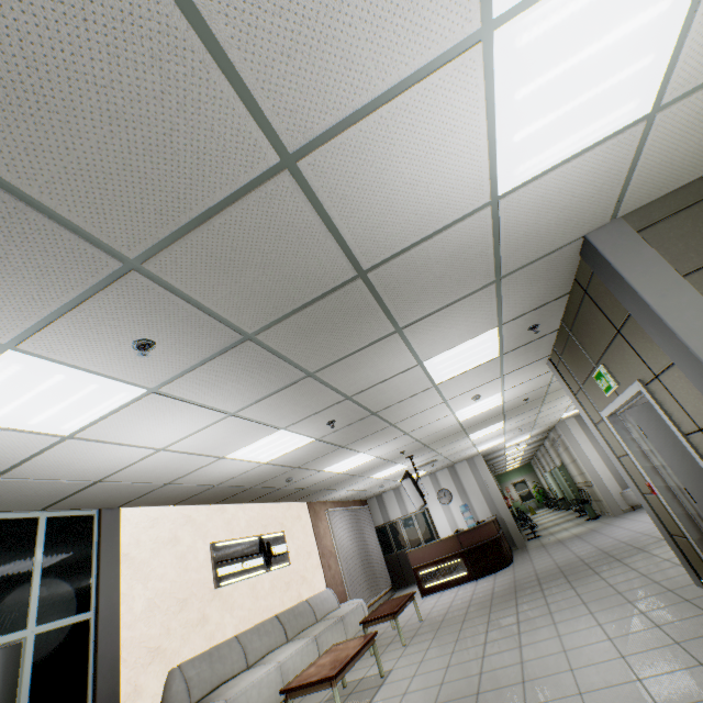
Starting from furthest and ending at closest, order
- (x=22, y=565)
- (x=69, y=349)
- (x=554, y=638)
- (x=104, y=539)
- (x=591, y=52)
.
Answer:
(x=104, y=539)
(x=554, y=638)
(x=22, y=565)
(x=69, y=349)
(x=591, y=52)

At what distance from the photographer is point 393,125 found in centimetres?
169

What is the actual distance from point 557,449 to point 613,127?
16.1m

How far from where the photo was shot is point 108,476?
13.8ft

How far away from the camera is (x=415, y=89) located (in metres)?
1.59

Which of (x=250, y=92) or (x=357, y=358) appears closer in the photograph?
(x=250, y=92)

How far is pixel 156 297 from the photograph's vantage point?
2125 millimetres

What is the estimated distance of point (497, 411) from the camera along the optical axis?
26.1 feet

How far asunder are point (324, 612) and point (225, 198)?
9382 mm

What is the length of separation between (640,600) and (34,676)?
7196 mm

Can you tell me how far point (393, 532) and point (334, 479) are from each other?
20.5 feet

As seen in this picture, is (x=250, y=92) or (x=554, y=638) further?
(x=554, y=638)

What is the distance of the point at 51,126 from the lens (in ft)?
4.26

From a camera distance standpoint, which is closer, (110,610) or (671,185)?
(671,185)

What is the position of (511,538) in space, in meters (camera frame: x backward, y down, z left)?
(-12.35, 6.58, -5.62)

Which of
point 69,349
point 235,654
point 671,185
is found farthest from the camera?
point 235,654

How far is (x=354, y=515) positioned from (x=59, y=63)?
43.6ft

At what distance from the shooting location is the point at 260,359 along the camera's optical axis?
307 cm

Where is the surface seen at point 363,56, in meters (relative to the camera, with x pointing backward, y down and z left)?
(-1.42, -1.19, -0.05)

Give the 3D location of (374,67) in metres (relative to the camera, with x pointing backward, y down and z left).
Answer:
(-1.46, -1.18, -0.09)

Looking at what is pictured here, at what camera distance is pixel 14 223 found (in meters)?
1.54

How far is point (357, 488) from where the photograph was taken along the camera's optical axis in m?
11.1

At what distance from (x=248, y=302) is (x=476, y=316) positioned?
2.37 meters
